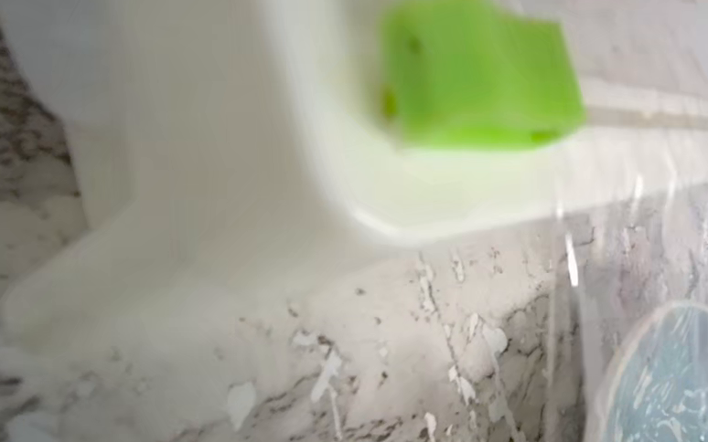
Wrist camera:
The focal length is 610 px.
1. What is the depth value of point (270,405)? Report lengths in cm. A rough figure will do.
13cm.
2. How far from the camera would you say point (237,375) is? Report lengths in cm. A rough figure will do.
Approximately 13cm.
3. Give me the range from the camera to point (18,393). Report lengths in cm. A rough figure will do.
The depth is 11cm.
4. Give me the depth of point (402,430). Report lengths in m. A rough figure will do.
Roughly 0.15m.
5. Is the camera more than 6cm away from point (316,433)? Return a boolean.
true
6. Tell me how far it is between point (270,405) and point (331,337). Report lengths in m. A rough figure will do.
My estimate is 0.02m.
